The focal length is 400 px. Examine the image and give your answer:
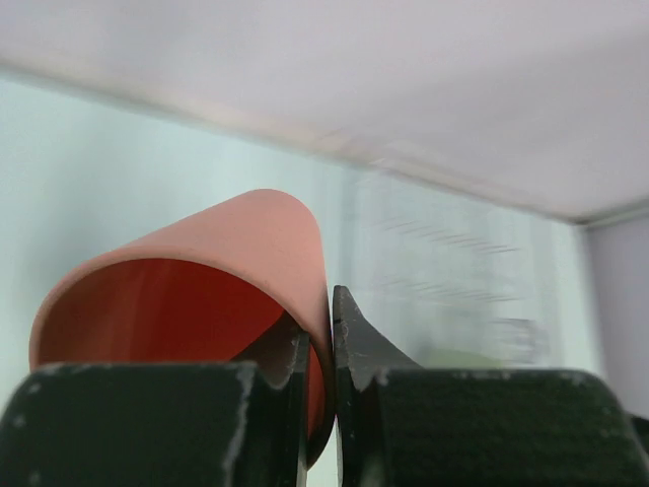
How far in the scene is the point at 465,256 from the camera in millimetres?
730

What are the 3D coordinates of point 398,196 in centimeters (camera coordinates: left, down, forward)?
(-12.2, -8.8, 69.1)

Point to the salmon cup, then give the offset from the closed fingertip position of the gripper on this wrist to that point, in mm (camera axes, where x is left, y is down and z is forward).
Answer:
(233, 244), offset (24, -18, -41)

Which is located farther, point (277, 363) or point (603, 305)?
point (603, 305)

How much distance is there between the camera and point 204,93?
0.51 meters

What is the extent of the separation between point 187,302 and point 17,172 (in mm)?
406

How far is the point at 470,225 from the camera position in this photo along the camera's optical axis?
29.81 inches

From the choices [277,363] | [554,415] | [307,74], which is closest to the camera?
[554,415]

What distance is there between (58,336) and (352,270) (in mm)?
512

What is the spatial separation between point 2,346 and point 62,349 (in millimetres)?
382

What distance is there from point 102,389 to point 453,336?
691mm

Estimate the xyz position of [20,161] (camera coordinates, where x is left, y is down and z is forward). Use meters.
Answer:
(0.345, -0.095, 0.440)

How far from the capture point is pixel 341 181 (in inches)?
25.28

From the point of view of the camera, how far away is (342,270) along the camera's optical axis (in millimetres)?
601

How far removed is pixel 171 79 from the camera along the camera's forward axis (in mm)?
482

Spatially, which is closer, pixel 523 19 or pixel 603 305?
pixel 523 19

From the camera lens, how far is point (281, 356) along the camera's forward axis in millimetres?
83

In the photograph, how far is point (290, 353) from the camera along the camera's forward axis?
0.275 ft
